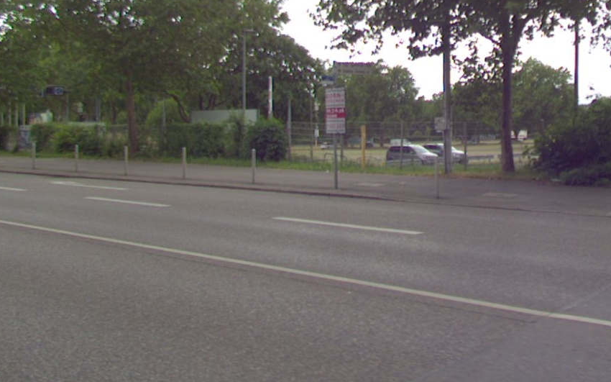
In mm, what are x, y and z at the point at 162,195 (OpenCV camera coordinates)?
(-3271, 55, 17655)

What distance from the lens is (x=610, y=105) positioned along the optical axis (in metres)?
16.9

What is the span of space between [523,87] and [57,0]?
724 inches

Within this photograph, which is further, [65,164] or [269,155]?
[65,164]

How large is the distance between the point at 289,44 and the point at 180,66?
2313 centimetres

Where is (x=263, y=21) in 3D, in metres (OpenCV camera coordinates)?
(-3.05, -12.09, 52.97)

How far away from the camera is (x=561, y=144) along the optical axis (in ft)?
60.9

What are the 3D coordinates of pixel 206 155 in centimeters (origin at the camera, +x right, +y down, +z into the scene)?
(-375, -140, 2886)

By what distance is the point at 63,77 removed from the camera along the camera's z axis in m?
71.2

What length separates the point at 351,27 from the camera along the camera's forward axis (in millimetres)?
18385

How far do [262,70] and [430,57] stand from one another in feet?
105

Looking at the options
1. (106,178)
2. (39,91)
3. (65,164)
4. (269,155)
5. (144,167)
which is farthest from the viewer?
(39,91)

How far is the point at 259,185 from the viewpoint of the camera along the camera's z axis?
19462mm

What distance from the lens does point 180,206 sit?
1449 centimetres

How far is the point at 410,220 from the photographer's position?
11713mm

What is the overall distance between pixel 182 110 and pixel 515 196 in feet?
149

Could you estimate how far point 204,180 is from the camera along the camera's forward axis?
2181 cm

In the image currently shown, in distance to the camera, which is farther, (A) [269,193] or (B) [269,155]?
(B) [269,155]

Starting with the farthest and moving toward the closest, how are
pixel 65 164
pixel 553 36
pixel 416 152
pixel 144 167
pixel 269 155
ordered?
pixel 65 164 > pixel 144 167 > pixel 269 155 > pixel 416 152 > pixel 553 36

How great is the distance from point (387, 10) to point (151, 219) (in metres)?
7.73

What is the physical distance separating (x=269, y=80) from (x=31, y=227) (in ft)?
124

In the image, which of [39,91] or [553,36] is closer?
[553,36]

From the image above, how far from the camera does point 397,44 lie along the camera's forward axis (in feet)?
59.0
